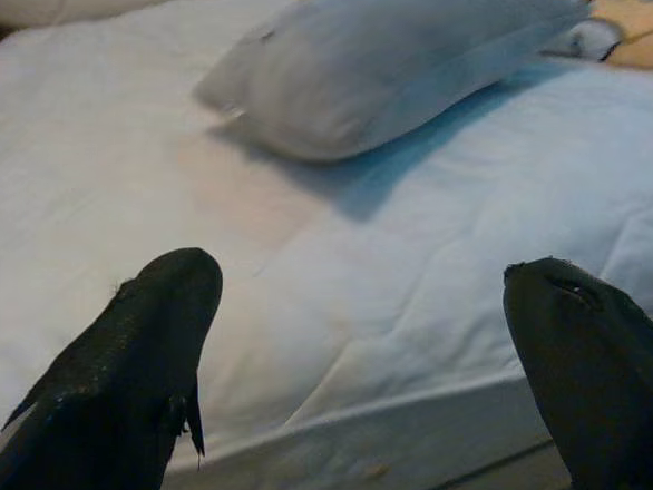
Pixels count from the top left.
For the surface at (247, 159) and the surface at (342, 413), how much farther from the camera is the first, in cm? No need to be exact. Reply in plain English.

The distance from the camera to the surface at (247, 159) exceeds that to the surface at (342, 413) by 15 centimeters.

What distance separates the pillow at pixel (388, 52) from the camera, in cm? No need to be exact. Reply in plain English.

From the lens, the pillow at pixel (388, 52) is about 39 centimeters away.

Guess how far the surface at (456, 130) is from the lens. In cm, please. No need to be exact. Reply in plain English.

The surface at (456, 130) appears at a camera distance of 51 centimeters.

how about the surface at (425, 54), is it farther than 20 centimeters from the camera
(Y/N)

Y

